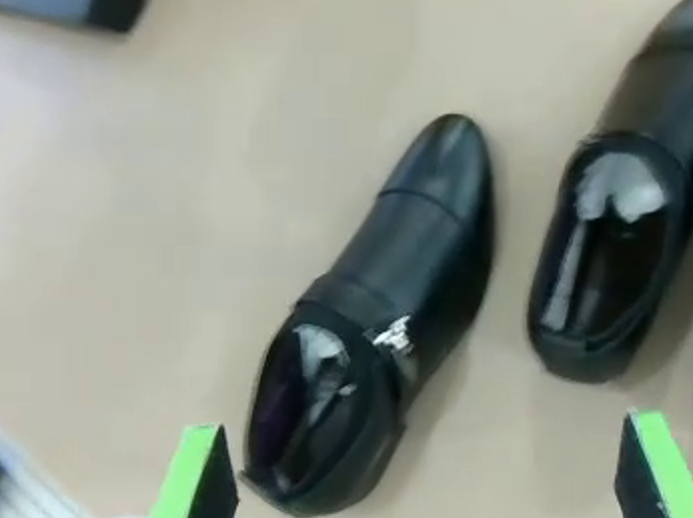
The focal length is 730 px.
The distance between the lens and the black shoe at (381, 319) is 16.0 inches.
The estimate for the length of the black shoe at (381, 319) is 10.3 inches.
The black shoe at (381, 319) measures 3.5 inches across.
